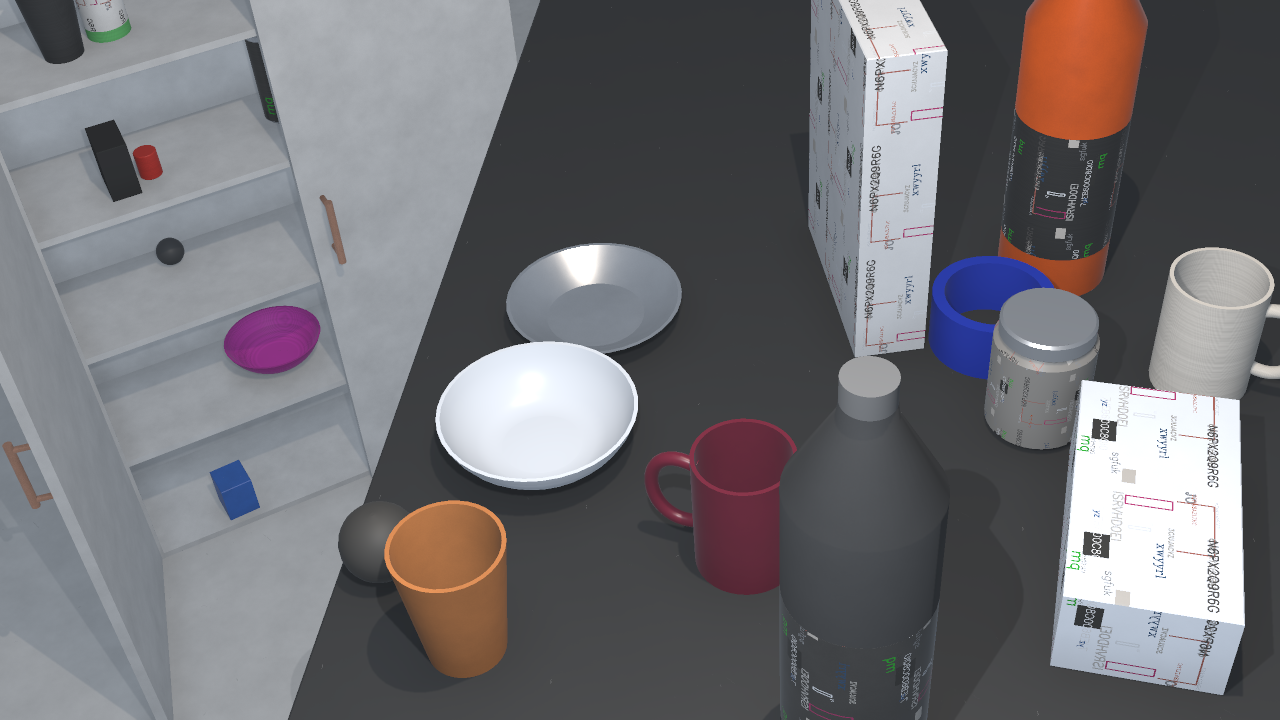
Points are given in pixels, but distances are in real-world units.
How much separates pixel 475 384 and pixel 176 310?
110.1cm

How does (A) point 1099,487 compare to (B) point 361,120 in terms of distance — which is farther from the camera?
(B) point 361,120

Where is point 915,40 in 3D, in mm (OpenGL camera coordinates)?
(190, 220, -1052)

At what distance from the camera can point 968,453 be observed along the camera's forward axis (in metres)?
1.131

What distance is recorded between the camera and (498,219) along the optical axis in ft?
4.552

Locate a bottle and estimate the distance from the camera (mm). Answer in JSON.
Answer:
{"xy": [860, 558], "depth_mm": 766}

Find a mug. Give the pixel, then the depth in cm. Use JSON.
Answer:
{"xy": [729, 517], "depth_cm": 99.5}

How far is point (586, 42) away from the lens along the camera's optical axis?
63.58 inches

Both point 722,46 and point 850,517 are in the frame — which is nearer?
point 850,517

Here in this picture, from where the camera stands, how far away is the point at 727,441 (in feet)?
3.412

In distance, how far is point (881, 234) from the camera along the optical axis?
3.734 ft

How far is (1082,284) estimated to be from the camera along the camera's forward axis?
4.099 feet

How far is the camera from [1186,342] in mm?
1118

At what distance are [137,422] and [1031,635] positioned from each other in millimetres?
1618

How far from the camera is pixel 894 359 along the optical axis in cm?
121.3

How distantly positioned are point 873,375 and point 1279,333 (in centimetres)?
60.8

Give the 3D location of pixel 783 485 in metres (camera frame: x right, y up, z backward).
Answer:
(0.075, -0.065, -0.794)

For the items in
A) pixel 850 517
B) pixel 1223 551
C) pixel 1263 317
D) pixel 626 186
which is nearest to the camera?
pixel 850 517

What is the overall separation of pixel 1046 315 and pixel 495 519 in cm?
41.9
